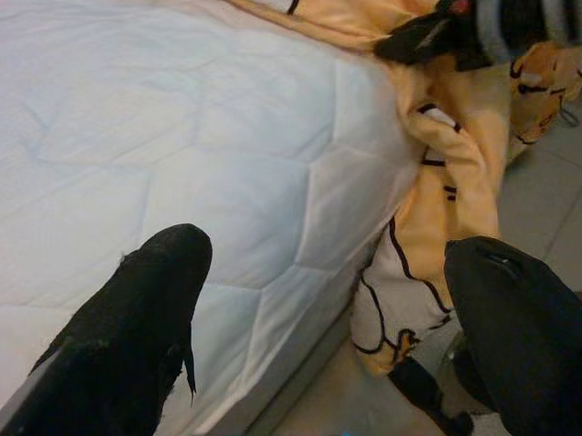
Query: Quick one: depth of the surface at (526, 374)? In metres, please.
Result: Somewhere near 0.067 m.
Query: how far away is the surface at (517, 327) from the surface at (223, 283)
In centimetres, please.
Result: About 21.0 cm.
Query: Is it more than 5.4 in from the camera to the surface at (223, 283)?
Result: yes
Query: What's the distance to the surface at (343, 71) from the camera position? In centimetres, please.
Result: 33.8 cm from the camera.
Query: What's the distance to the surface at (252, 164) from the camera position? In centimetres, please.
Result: Approximately 28.9 cm.
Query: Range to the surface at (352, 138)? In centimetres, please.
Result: Estimated at 32.2 cm.
